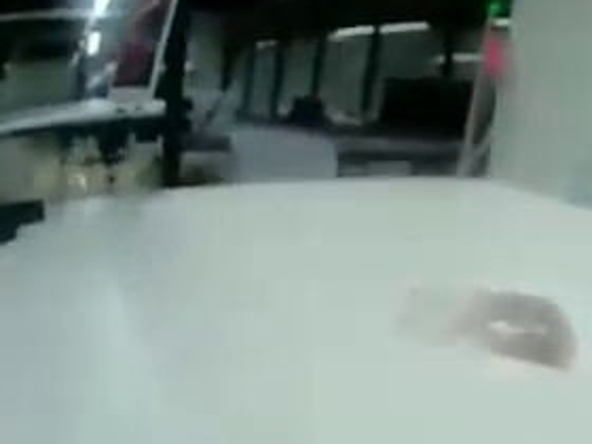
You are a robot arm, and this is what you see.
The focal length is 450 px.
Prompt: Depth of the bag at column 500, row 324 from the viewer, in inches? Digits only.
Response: 12.4

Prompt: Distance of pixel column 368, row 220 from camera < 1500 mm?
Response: Yes

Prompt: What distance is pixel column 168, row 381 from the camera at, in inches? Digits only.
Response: 9.3

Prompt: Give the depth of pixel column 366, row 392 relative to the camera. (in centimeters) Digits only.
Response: 23.5

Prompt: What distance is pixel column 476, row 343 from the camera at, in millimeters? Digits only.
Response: 287

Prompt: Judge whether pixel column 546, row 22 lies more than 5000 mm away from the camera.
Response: No

